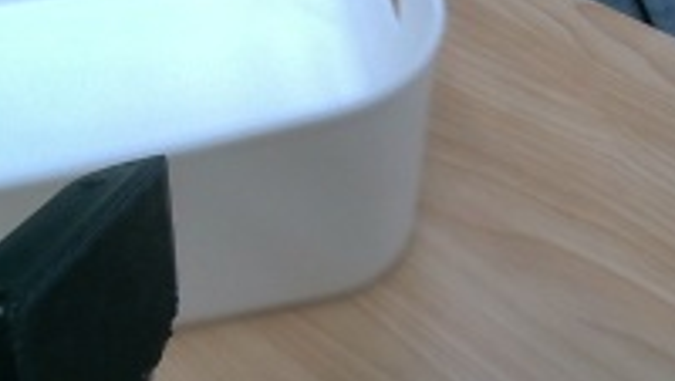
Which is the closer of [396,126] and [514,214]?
[396,126]

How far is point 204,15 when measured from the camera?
0.331 metres

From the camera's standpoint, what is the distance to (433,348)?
0.223 m

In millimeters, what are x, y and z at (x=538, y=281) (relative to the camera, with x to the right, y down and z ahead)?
(65, 30, 235)

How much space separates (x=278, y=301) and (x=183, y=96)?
0.110 meters

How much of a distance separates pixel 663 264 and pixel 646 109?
7.3 cm

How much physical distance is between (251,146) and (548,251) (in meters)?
0.122

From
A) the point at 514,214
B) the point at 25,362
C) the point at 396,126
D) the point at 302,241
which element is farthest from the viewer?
the point at 514,214

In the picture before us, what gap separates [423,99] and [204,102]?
0.138 metres

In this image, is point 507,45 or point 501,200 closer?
point 501,200

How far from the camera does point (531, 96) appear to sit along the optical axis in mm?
288

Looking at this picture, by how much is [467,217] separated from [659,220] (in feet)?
0.219

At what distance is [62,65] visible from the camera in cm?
31.6

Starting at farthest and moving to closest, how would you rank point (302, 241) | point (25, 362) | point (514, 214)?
point (514, 214)
point (302, 241)
point (25, 362)

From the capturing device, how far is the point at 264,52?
31.5 cm

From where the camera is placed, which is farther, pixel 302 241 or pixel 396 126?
pixel 302 241

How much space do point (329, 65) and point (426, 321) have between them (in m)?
0.125

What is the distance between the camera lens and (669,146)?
0.879 ft

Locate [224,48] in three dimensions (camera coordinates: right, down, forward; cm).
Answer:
(-4.8, -6.1, 31.7)

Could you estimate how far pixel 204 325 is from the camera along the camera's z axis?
0.234 meters

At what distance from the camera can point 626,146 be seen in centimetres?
26.9

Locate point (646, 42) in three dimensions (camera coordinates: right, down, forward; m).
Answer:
(0.133, -0.064, 0.305)

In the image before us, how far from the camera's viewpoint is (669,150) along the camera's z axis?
0.874 feet
